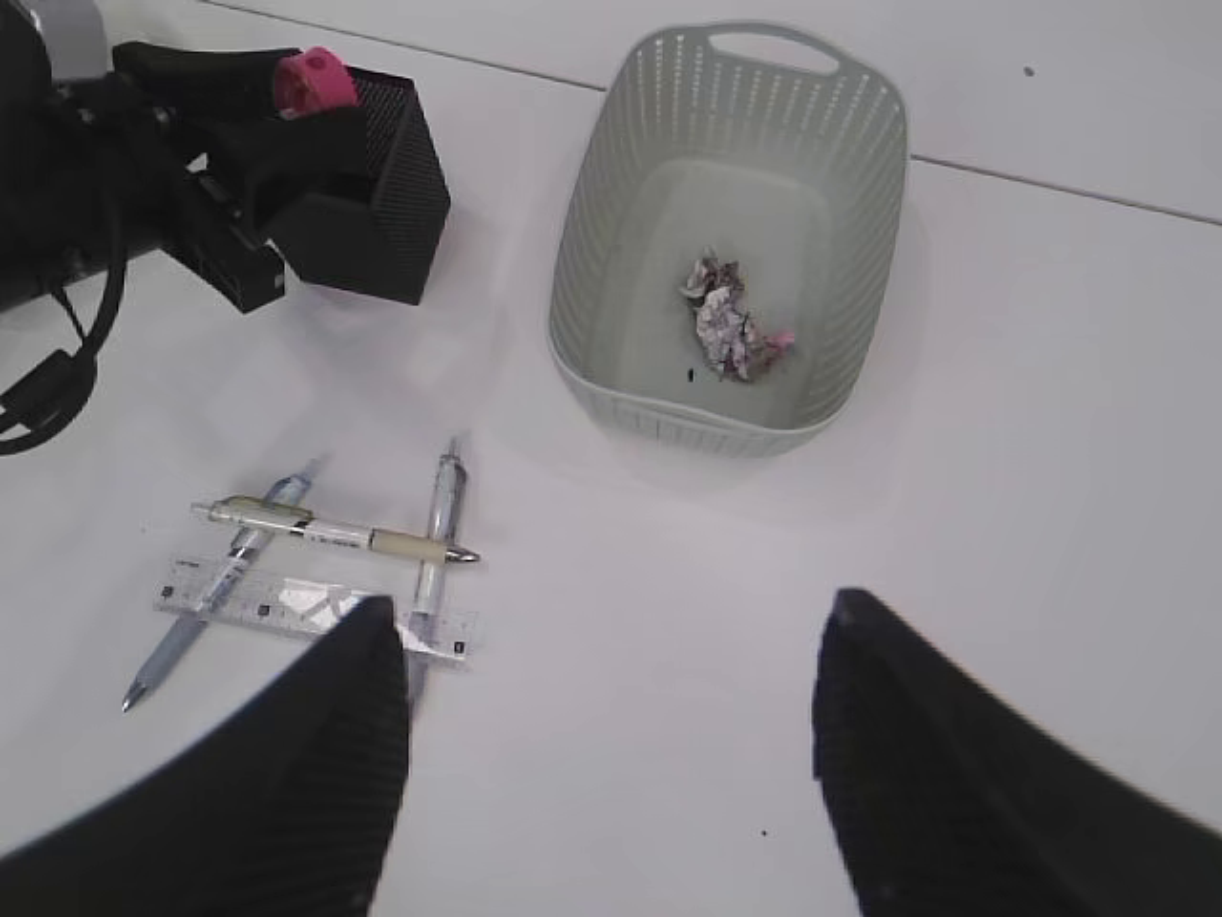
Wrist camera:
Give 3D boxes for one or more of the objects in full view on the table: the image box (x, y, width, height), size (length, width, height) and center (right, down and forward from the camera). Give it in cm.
- gray plastic bin: [550, 23, 357, 432]; [22.9, 15.9, 9.3]; [6.1, -11.3, 49.3] cm

